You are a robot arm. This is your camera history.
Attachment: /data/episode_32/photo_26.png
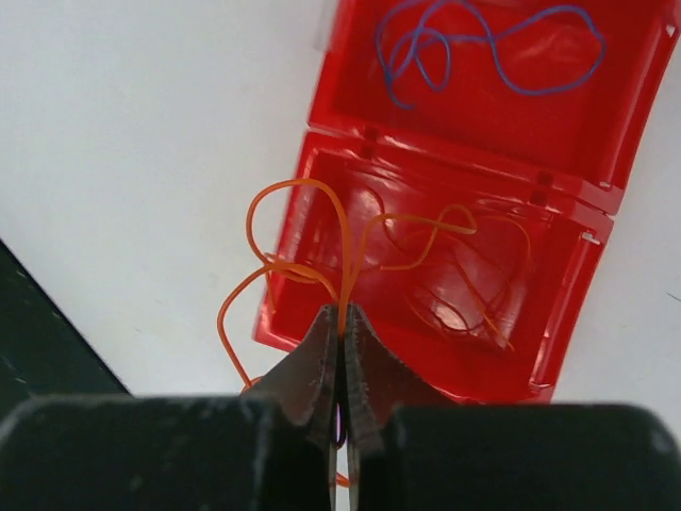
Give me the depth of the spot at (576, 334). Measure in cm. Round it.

30 cm.

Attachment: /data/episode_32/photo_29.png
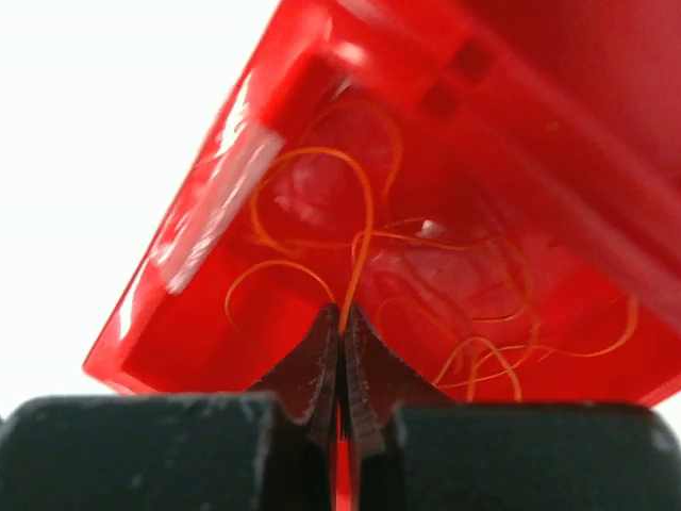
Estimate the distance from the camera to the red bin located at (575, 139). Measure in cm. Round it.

9 cm.

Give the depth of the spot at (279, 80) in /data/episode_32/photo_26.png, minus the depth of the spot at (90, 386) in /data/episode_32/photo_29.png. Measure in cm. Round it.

7 cm.

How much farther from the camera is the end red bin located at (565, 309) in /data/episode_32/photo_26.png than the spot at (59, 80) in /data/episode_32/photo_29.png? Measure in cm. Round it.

9 cm.

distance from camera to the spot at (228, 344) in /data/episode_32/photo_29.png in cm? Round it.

18 cm.

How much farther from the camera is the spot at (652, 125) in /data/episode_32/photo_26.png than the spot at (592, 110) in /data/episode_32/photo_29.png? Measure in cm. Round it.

13 cm.

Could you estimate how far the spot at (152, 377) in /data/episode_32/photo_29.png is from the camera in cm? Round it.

14 cm.

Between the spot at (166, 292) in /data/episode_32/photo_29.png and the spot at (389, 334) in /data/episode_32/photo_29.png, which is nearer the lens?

The spot at (166, 292) in /data/episode_32/photo_29.png.

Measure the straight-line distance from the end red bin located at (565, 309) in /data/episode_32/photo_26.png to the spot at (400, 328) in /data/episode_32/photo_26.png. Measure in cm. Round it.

11 cm.

